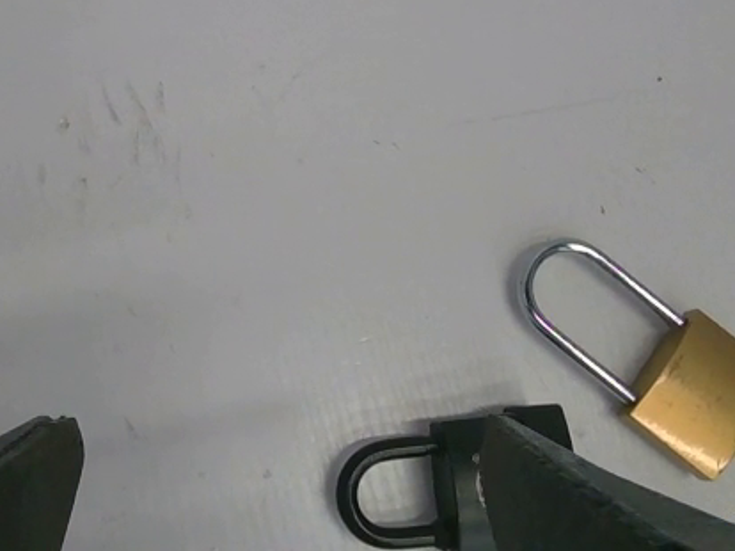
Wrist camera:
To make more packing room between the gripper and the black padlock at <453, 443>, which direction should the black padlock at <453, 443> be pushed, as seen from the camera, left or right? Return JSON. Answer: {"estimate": "right"}
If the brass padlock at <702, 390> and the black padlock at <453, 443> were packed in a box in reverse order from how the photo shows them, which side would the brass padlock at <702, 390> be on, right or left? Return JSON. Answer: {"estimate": "left"}
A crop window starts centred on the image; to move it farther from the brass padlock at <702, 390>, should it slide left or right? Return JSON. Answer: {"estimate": "left"}
